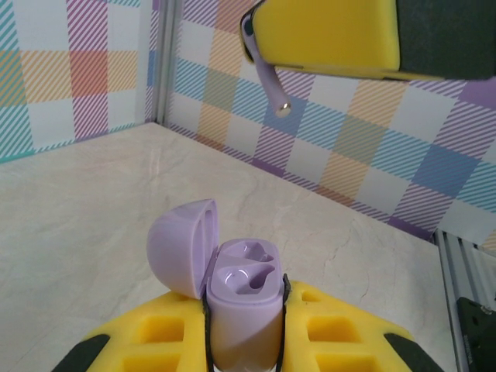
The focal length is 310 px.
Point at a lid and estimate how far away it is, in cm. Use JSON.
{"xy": [181, 244], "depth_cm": 7.0}
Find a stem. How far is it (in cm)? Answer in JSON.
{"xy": [266, 77], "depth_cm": 9.7}
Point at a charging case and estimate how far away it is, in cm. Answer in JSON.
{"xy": [242, 305], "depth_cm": 6.8}
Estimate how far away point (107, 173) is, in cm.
54.0
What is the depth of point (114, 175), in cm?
53.8
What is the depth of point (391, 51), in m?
0.076
